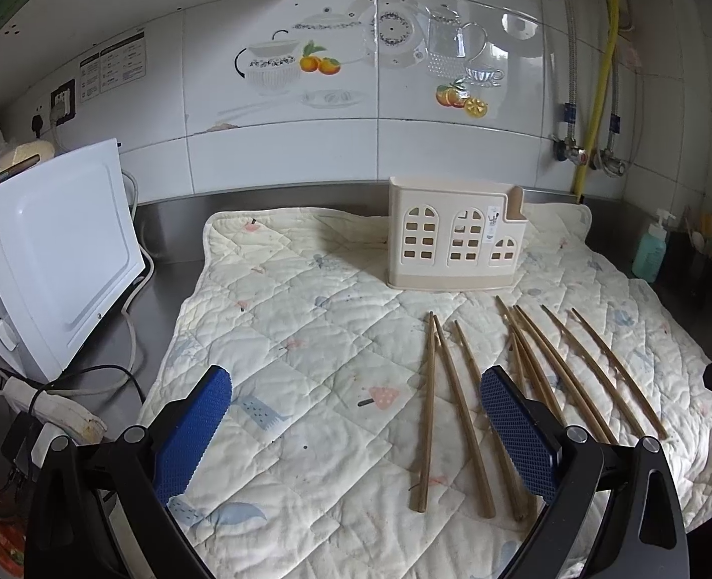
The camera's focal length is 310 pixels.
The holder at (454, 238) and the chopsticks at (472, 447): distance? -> approximately 10.1 in
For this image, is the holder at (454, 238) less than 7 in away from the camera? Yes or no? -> no
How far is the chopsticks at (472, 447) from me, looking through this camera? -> approximately 8.6 in
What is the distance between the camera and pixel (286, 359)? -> approximately 12.2 in
